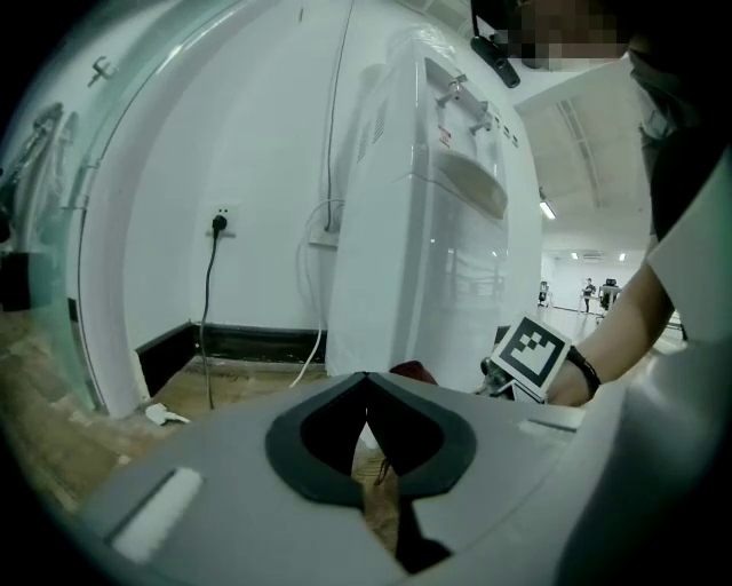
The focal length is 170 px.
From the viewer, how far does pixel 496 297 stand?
29.6 centimetres

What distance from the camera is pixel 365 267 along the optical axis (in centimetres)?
27.1

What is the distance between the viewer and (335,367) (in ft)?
1.19

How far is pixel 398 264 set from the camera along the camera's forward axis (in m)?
0.19

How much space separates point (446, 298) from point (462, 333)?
79 mm

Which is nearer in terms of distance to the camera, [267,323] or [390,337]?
[390,337]

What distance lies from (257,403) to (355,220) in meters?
0.34

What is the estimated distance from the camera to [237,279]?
1.218ft

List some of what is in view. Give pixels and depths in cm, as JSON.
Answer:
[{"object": "dispenser", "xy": [435, 228], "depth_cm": 19.8}, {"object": "wall socket", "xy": [223, 213], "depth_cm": 33.8}, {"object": "cloth", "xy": [411, 372], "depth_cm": 19.5}, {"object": "black skirting", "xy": [228, 342], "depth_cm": 36.5}]

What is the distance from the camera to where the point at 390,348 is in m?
0.20

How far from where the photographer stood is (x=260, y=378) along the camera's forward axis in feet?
1.13

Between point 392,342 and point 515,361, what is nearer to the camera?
point 515,361

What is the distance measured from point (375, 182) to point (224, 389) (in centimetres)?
50.6

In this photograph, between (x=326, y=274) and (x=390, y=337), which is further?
(x=326, y=274)

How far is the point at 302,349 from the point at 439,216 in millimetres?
431

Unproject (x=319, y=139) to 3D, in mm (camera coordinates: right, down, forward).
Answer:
(-130, -432, 391)

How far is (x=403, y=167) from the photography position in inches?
7.63

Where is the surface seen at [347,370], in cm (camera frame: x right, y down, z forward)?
(-3.4, 15.0, 30.5)
